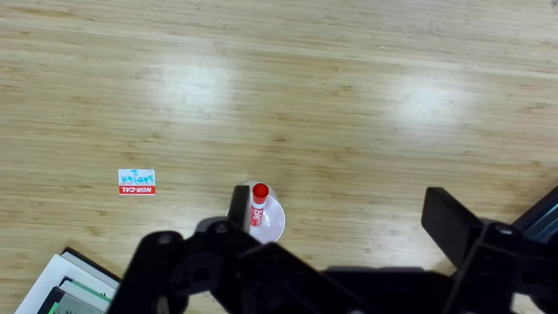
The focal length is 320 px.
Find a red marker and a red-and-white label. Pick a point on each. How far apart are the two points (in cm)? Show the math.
Red marker: pixel (260, 191), depth ≈ 35.0 cm
Red-and-white label: pixel (136, 179), depth ≈ 45.9 cm
Gap across the image ≈ 18.4 cm
Depth gap = 45.9 - 35.0 = 10.9 cm
Total distance = sqrt(gap across the image^2 + depth gap^2) = sqrt(18.4^2 + 10.9^2) = 21.4 cm
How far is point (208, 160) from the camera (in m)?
0.463
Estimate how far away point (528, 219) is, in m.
0.502
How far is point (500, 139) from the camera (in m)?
0.488
